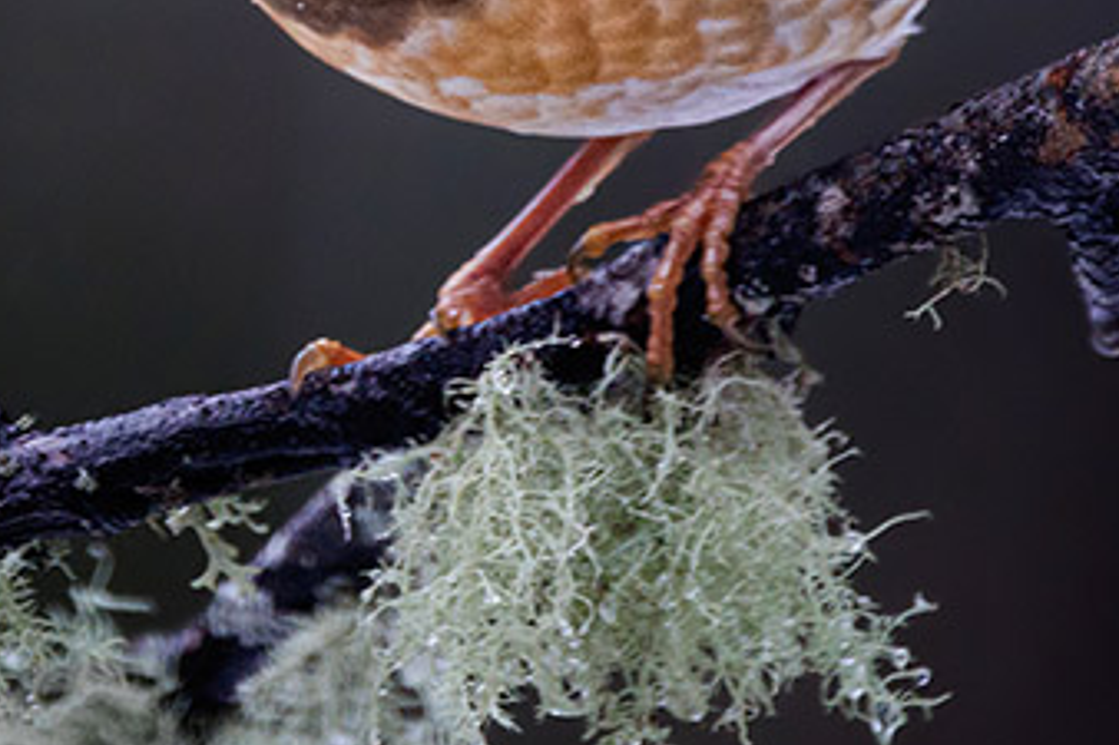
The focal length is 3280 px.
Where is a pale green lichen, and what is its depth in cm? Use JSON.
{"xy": [594, 581], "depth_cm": 42.3}
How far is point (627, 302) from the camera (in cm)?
43.1
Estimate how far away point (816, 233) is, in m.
0.42
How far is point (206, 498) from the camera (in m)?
0.43
